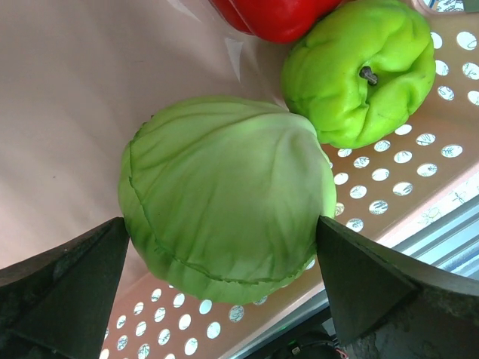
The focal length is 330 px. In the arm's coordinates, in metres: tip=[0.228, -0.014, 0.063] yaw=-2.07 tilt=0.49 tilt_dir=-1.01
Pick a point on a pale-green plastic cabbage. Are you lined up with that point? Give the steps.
Pale-green plastic cabbage: pixel (226, 184)
Spot straight below the gripper: (220, 224)
Error right in the image ≈ -0.002 m
Error up in the image ≈ 0.029 m
Image right, in the arm's axes = (cos(yaw), sin(yaw)) = (cos(-2.07), sin(-2.07)) = (-0.479, -0.878)
Image up, in the arm's axes = (-sin(yaw), cos(yaw)) = (0.878, -0.479)
Move = error right * image right + error up * image up = -0.002 * (-0.479, -0.878) + 0.029 * (0.878, -0.479) = (0.026, -0.012) m
Goal = tip + move = (0.228, -0.014) + (0.026, -0.012) = (0.254, -0.026) m
Length of the move = sqrt(0.026^2 + (-0.012)^2) = 0.029 m
Lined up (within 0.02 m)? 0.029 >= 0.02, so no
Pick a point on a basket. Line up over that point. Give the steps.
Basket: pixel (38, 78)
Spot straight below the gripper: (220, 224)
Error right in the image ≈ -0.075 m
Error up in the image ≈ 0.060 m
Image right, in the arm's axes = (cos(yaw), sin(yaw)) = (cos(-2.07), sin(-2.07)) = (-0.479, -0.878)
Image up, in the arm's axes = (-sin(yaw), cos(yaw)) = (0.878, -0.479)
Move = error right * image right + error up * image up = -0.075 * (-0.479, -0.878) + 0.060 * (0.878, -0.479) = (0.089, 0.037) m
Goal = tip + move = (0.228, -0.014) + (0.089, 0.037) = (0.317, 0.023) m
Length of the move = sqrt(0.089^2 + 0.037^2) = 0.096 m
Lined up before moving (within 0.02 m)? 0.096 >= 0.02, so no
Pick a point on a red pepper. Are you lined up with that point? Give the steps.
Red pepper: pixel (277, 20)
Spot straight below the gripper: (220, 224)
Error right in the image ≈ 0.028 m
Error up in the image ≈ 0.084 m
Image right, in the arm's axes = (cos(yaw), sin(yaw)) = (cos(-2.07), sin(-2.07)) = (-0.479, -0.878)
Image up, in the arm's axes = (-sin(yaw), cos(yaw)) = (0.878, -0.479)
Move = error right * image right + error up * image up = 0.028 * (-0.479, -0.878) + 0.084 * (0.878, -0.479) = (0.060, -0.065) m
Goal = tip + move = (0.228, -0.014) + (0.060, -0.065) = (0.288, -0.079) m
Length of the move = sqrt(0.060^2 + (-0.065)^2) = 0.088 m
Lined up (within 0.02 m)? 0.088 >= 0.02, so no
